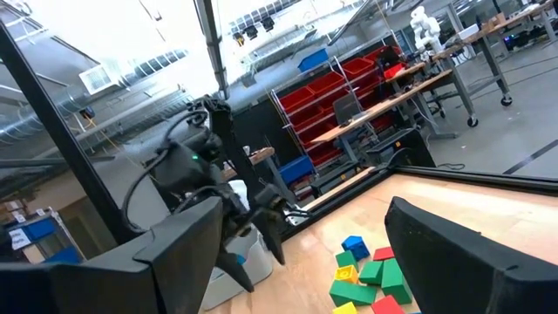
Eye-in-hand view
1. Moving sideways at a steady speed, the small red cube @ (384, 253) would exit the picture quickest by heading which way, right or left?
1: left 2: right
2: right
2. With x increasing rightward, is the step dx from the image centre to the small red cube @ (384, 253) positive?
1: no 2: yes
2: yes
